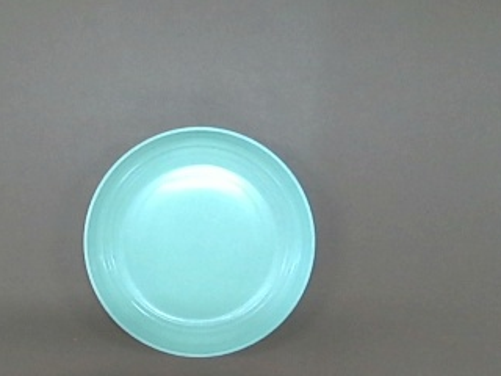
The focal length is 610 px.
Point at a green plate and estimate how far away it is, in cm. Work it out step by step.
Location: (198, 221)
Edges: (199, 127), (199, 356)
Size in the image = 356 - 127 = 229 px
Actual size ≈ 19.8 cm
Depth = focal length * actual size / size in the image = 610 * 19.8 / 229 = 52.7 cm
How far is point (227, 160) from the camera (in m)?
0.530
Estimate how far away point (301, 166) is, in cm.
53.9
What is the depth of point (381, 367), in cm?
55.2
